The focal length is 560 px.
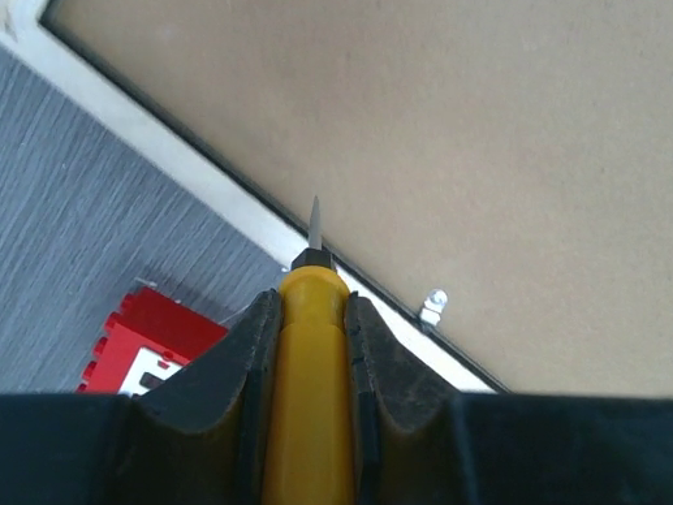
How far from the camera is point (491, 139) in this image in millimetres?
213

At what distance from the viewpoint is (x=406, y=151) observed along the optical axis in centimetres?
21.9

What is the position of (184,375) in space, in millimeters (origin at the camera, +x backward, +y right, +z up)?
(-89, -24, -19)

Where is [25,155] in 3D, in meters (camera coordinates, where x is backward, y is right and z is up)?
(-0.241, -0.137, 0.043)

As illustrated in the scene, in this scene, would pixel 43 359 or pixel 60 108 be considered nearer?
pixel 60 108

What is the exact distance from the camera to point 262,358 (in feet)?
0.316

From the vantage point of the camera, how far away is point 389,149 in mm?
219

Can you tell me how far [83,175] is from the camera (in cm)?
24.2

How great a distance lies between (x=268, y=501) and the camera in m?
0.085

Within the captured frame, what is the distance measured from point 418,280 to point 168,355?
4.43 inches

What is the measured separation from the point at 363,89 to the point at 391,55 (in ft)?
0.051

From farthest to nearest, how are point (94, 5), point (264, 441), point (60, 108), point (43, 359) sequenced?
point (43, 359) → point (60, 108) → point (94, 5) → point (264, 441)

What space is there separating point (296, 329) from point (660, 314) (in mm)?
189

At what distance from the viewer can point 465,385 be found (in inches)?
10.33

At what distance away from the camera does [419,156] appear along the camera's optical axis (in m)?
0.219

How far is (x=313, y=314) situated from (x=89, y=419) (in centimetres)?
9.3

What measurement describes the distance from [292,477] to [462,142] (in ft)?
0.519

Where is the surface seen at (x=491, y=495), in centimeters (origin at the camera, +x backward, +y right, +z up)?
(-3.1, 0.8, -1.3)

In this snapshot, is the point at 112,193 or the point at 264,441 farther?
the point at 112,193

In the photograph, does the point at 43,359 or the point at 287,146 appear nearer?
the point at 287,146

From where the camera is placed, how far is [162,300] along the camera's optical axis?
0.264 metres

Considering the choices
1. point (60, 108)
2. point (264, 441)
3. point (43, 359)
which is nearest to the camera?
point (264, 441)

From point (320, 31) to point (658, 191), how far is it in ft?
0.462
